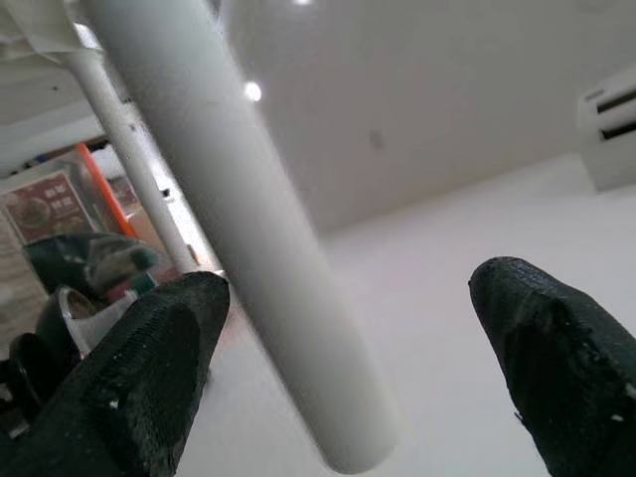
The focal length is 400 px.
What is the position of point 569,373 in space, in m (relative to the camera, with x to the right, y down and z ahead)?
(0.040, 0.023, 0.064)

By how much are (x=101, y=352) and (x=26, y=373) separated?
1.077 metres

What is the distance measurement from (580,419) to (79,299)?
1.096 metres

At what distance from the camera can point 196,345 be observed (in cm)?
8.1

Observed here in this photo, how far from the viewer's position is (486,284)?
9.5 centimetres

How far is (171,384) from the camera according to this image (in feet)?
0.231

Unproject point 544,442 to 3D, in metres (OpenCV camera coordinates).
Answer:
(0.041, 0.039, 0.073)

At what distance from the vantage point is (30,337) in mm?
920

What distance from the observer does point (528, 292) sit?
0.253ft

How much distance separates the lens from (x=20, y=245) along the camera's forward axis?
991mm

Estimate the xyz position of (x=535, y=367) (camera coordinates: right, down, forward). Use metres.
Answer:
(0.039, 0.024, 0.072)

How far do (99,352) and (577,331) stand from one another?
0.258ft

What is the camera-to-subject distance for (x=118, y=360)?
6.3 cm

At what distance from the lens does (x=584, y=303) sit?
70 mm

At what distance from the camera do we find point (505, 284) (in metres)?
0.087

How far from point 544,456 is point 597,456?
0.056 ft

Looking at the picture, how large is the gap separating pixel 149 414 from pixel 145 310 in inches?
0.71
